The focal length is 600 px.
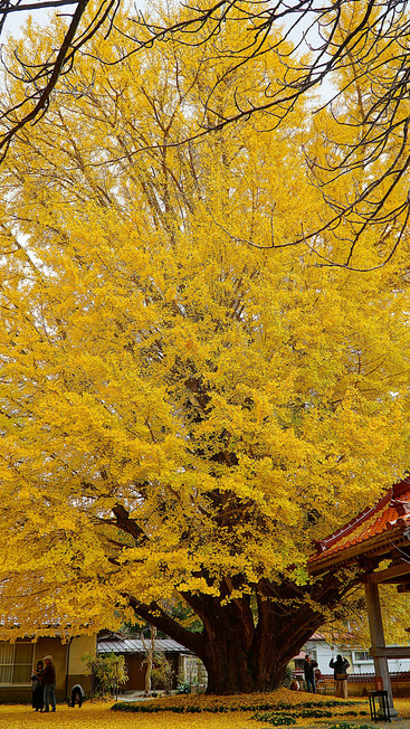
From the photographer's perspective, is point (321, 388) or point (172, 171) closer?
point (321, 388)

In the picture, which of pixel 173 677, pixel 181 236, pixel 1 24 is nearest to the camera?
pixel 1 24

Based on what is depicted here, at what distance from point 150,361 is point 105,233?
209cm

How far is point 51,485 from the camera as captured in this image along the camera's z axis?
8567mm

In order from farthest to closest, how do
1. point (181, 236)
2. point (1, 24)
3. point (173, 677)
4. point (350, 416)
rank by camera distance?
point (173, 677)
point (181, 236)
point (350, 416)
point (1, 24)

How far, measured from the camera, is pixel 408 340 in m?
8.73

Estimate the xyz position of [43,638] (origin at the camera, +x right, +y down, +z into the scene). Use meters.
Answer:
(-4.67, 7.90, 17.33)

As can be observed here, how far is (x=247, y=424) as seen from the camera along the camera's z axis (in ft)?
24.2

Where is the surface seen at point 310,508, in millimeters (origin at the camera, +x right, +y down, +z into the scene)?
(1643, 2246, 9396)

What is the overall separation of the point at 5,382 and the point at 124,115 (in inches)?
223

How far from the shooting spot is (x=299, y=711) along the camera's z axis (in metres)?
9.63

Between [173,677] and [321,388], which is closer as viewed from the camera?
[321,388]

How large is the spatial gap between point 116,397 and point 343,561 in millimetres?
4154

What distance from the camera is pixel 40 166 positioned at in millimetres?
11464

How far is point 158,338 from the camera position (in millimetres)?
8667

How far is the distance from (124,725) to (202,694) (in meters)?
3.05

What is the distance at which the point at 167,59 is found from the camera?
11.5 m

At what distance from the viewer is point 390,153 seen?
12595 mm

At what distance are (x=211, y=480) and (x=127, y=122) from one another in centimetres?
701

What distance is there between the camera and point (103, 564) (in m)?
8.52

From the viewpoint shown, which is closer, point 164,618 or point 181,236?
point 181,236

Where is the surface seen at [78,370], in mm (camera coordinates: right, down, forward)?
(-1792, 88, 8546)

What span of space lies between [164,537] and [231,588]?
8.23ft
